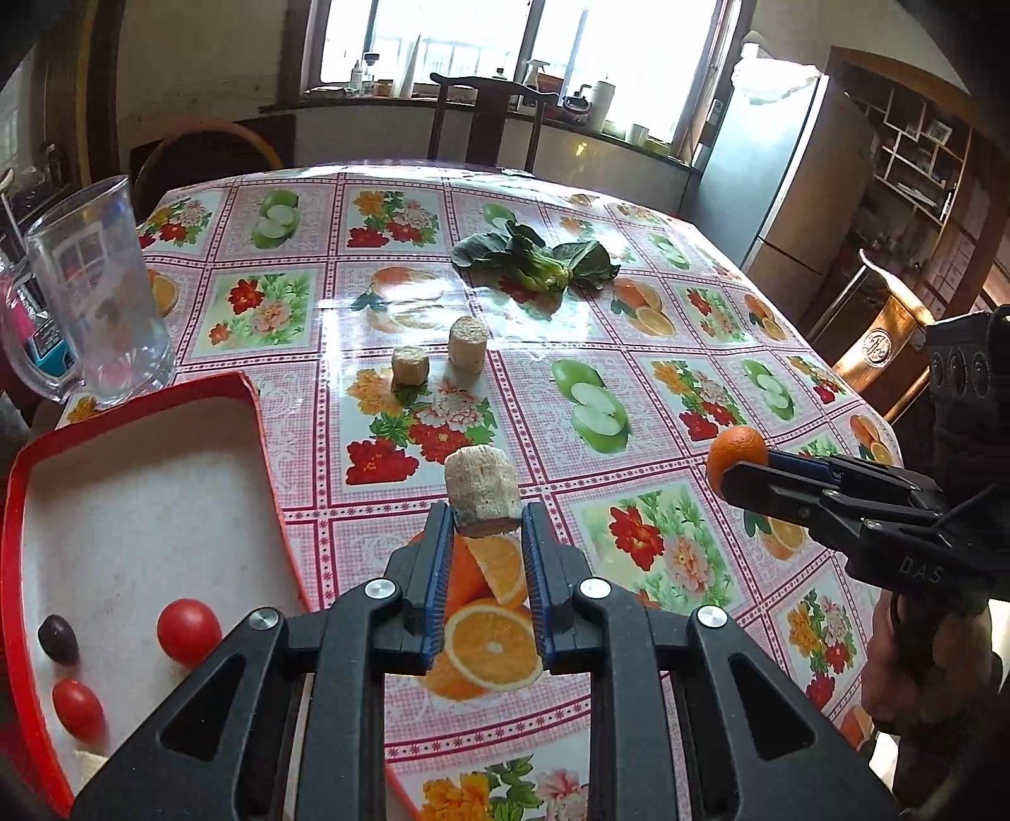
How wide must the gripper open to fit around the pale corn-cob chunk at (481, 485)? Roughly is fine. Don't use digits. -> twenty-three millimetres
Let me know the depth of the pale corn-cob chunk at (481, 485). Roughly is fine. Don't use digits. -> one hundred twenty-two millimetres
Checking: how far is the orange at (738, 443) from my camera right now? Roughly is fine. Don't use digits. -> one hundred forty millimetres
